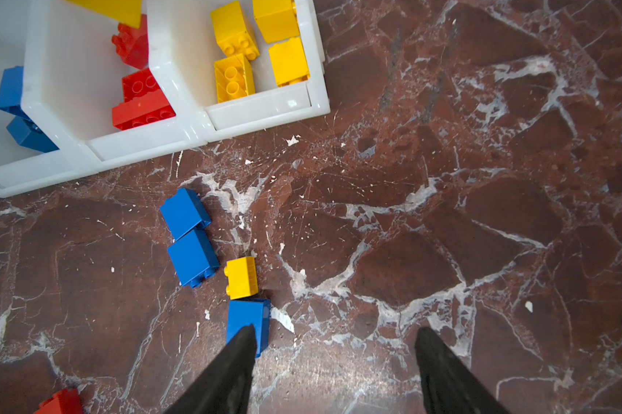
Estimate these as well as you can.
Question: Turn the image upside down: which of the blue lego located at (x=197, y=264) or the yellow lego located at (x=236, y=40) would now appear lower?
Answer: the yellow lego

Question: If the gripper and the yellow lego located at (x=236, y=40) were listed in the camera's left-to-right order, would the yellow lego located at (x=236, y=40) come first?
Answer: yes

